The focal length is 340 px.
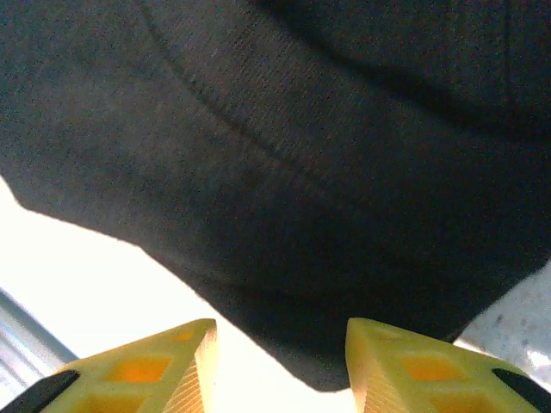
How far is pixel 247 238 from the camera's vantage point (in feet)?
0.354

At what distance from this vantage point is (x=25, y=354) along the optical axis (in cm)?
25.0

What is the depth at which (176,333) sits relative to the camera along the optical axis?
0.265 ft

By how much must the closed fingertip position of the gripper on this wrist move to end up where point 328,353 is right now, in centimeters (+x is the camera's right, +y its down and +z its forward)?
(1.5, 1.2, 1.6)

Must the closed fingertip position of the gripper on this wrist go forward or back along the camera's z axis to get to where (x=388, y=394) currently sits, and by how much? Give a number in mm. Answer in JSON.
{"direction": "back", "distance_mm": 33}

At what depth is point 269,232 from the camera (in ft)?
0.345

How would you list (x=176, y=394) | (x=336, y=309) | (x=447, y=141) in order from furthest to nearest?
(x=336, y=309)
(x=447, y=141)
(x=176, y=394)

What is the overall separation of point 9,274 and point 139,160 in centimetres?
19.7

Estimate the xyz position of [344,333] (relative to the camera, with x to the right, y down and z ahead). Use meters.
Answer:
(0.022, 0.039, 0.106)

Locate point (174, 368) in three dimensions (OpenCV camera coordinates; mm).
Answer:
(-20, 31, 65)

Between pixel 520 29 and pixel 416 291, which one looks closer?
pixel 520 29

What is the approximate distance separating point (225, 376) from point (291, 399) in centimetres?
3.2

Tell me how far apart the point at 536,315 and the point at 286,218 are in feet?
0.229

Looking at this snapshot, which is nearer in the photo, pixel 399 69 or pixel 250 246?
pixel 399 69

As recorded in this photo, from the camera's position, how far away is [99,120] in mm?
117

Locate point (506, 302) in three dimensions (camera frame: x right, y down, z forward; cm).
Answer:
(6.0, 2.4, 8.7)

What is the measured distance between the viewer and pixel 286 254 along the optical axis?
10.5 cm

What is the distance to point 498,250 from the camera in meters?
0.084

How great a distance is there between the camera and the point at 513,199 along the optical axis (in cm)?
8.0

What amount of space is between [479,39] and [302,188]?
0.182 feet

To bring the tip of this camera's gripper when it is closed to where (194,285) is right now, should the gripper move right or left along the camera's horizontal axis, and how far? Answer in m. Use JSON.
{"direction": "left", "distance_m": 0.032}

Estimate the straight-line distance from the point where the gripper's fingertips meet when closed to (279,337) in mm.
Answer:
23

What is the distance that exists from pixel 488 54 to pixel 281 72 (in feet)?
0.162

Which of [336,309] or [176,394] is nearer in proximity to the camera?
[176,394]

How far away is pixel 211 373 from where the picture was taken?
8.7cm

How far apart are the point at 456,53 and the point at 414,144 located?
0.073 feet

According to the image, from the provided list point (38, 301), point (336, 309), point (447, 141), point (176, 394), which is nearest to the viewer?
point (176, 394)
